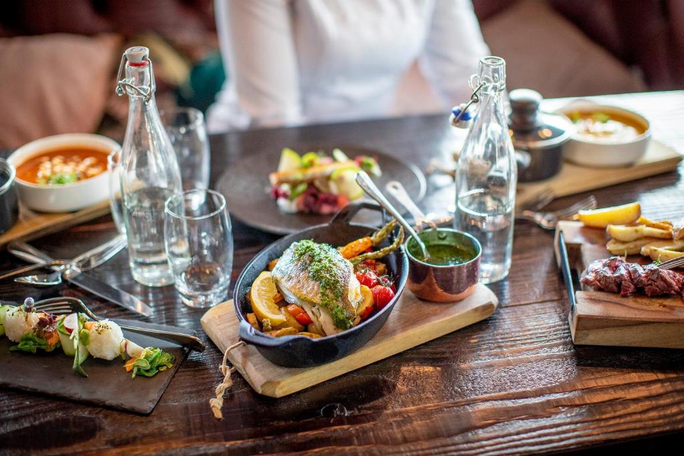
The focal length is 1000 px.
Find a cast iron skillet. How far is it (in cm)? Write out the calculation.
Location: (328, 343)
Opposite edges: (263, 355), (379, 207)
Span in pixels = √((379 - 263)² + (355 - 207)²) = 188 px
Real span ≈ 18.6 cm
Distance = focal length · real span / span in pixels = 1000 · 18.6 / 188 = 98.9 cm
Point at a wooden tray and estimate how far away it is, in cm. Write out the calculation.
Location: (379, 348)
Opposite edges: (231, 362), (491, 313)
Span in pixels = √((491 - 231)² + (362 - 313)²) = 265 px
Real span ≈ 27.8 cm
Distance = focal length · real span / span in pixels = 1000 · 27.8 / 265 = 104.9 cm
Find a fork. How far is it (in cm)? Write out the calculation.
Location: (145, 330)
Opposite edges: (35, 303), (203, 345)
Span in pixels = √((203 - 35)² + (345 - 303)²) = 173 px
Real span ≈ 18.3 cm
Distance = focal length · real span / span in pixels = 1000 · 18.3 / 173 = 105.8 cm
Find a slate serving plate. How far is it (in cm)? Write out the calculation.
Location: (265, 208)
Opposite edges: (218, 190), (423, 175)
Span in pixels = √((423 - 218)² + (190 - 175)²) = 206 px
Real span ≈ 27.3 cm
Distance = focal length · real span / span in pixels = 1000 · 27.3 / 206 = 132.5 cm
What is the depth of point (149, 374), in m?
1.002
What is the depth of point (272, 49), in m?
1.691
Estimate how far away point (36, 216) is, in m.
1.263
